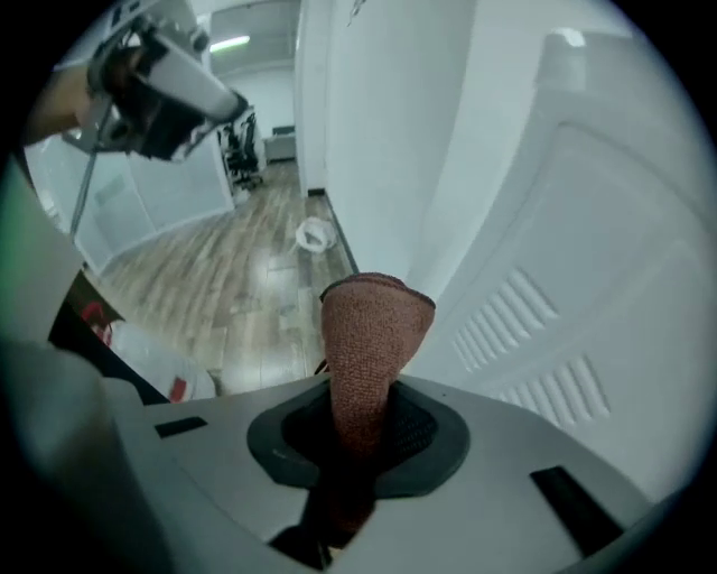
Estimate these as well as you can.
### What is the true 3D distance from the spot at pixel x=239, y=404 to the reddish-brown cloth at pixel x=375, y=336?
6.8 cm.

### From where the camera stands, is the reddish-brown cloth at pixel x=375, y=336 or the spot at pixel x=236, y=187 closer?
The reddish-brown cloth at pixel x=375, y=336.

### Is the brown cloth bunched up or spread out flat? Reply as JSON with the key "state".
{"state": "bunched up"}

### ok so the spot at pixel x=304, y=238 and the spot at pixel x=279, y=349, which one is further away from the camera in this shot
The spot at pixel x=304, y=238.

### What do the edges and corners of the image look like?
The corners are black, and the view is curved as if through a fisheye lens.

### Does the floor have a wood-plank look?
Yes, the floor has a wood-plank pattern.

